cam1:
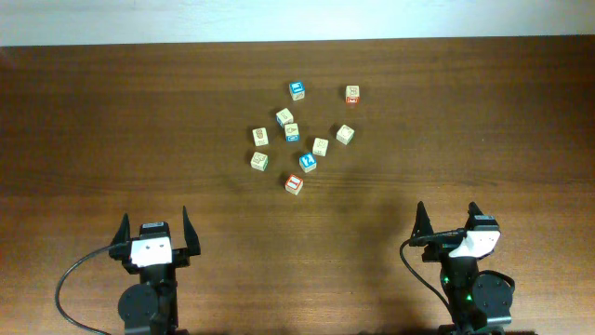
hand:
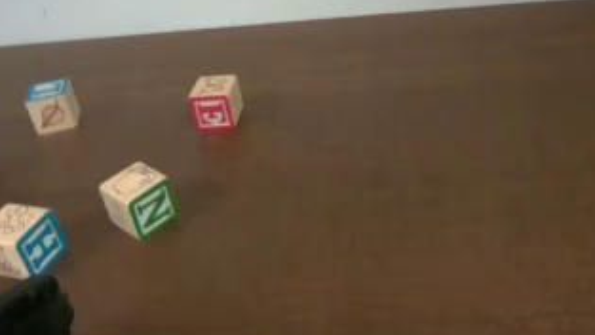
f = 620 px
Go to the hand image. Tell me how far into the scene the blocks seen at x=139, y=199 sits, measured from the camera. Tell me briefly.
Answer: Maybe 35.8 cm.
